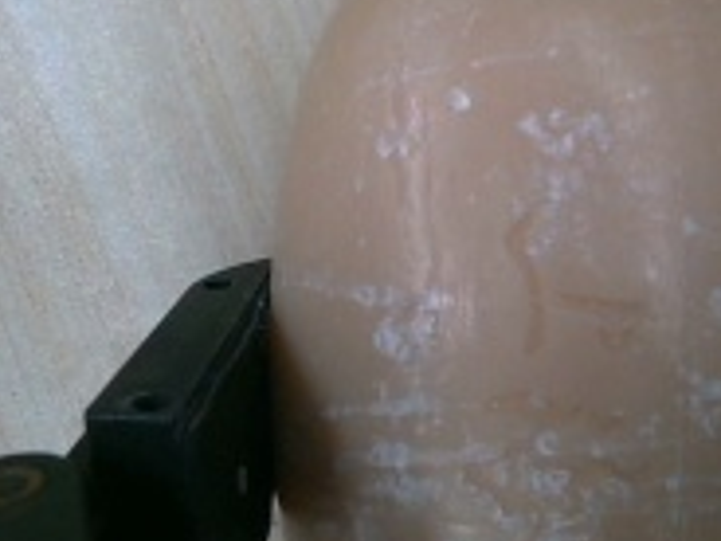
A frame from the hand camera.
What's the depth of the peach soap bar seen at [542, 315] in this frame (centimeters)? around 6.7 centimeters
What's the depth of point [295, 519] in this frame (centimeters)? around 8.0 centimeters
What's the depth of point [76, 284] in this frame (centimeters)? around 11.7 centimeters
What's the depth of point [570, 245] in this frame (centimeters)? around 6.6 centimeters
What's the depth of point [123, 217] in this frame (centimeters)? around 11.6 centimeters
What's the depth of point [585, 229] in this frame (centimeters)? around 6.6 centimeters
